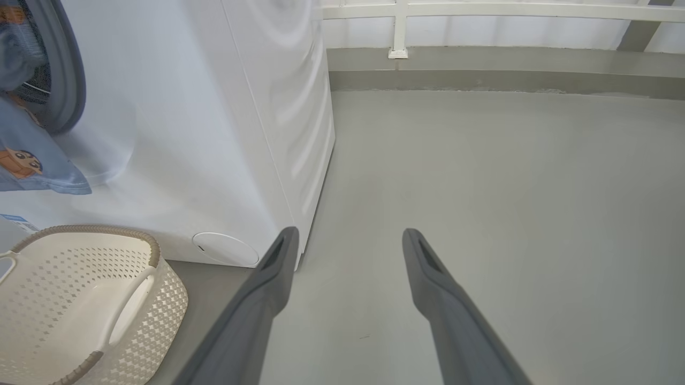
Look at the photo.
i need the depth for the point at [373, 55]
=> Around 94.5 centimeters.
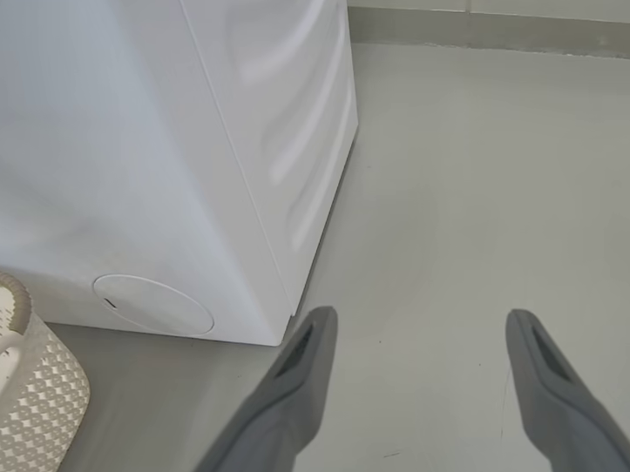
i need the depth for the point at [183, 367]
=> Around 46.7 centimeters.
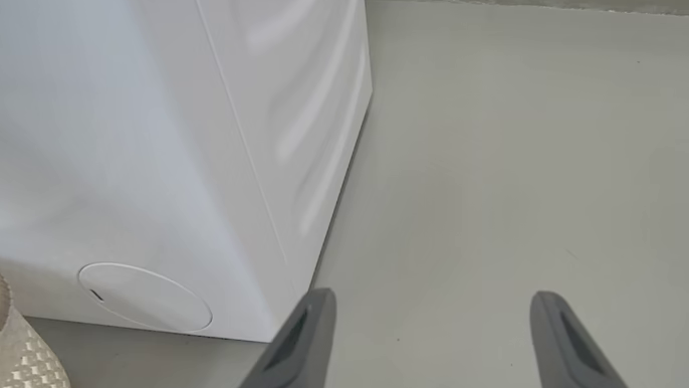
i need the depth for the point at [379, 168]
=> Around 60.5 centimeters.
